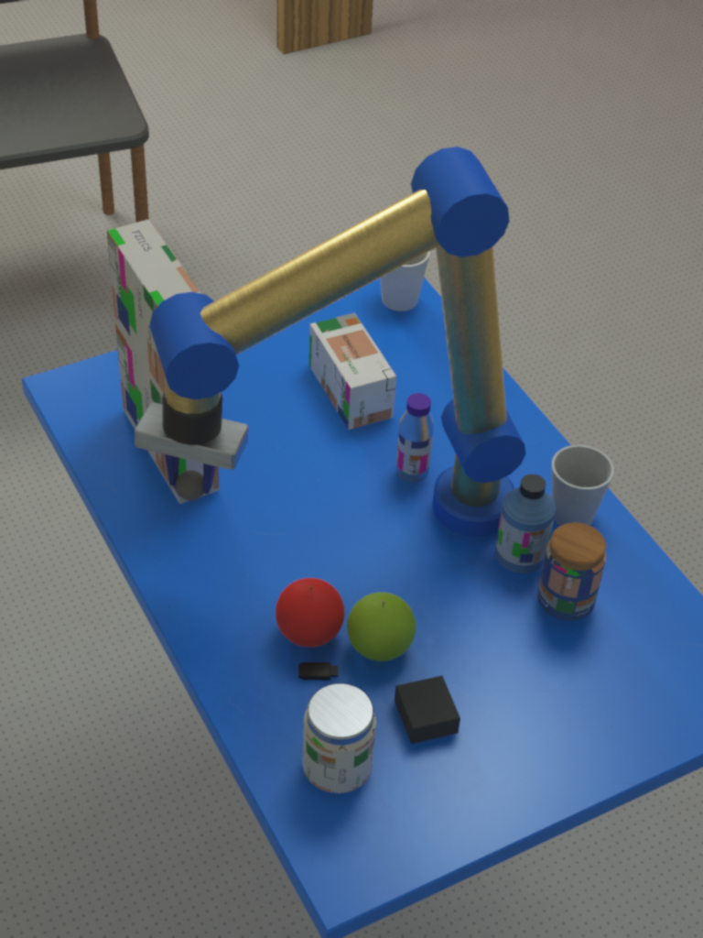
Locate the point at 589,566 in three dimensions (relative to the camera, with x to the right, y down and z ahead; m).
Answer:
(0.273, 0.112, 1.735)

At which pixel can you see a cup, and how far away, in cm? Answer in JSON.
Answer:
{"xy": [579, 483], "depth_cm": 192.6}

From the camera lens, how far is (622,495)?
9.817 feet

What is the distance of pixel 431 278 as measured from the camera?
11.307 ft

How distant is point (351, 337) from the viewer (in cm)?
203.6

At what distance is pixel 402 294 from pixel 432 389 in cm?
17.1

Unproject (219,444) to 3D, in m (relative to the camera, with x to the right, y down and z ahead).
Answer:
(-0.146, -0.027, 1.673)

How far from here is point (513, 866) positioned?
2408mm

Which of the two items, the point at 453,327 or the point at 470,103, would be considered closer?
the point at 453,327

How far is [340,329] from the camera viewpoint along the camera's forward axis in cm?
204.7

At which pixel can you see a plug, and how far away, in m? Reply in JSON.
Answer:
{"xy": [317, 670], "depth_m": 1.730}

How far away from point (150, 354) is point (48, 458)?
1.24 meters

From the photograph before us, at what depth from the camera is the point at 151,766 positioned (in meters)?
2.51

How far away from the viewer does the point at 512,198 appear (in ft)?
12.07

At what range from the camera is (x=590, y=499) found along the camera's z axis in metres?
1.86

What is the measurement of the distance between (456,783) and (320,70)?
2.80m

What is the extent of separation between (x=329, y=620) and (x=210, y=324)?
14.65 inches

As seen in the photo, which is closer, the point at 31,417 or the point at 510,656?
the point at 510,656
